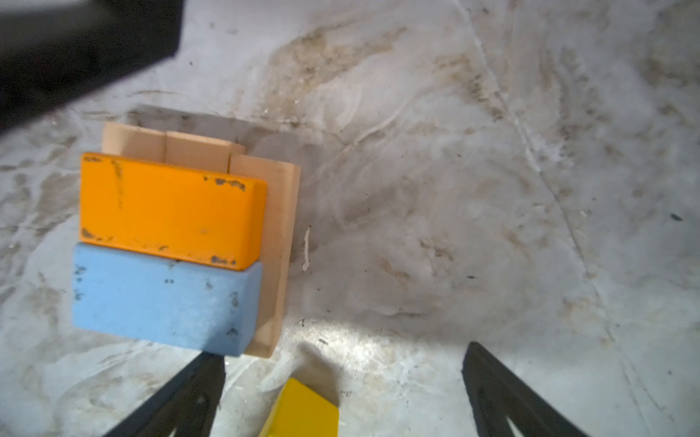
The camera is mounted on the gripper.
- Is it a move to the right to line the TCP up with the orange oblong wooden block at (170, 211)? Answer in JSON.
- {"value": false}
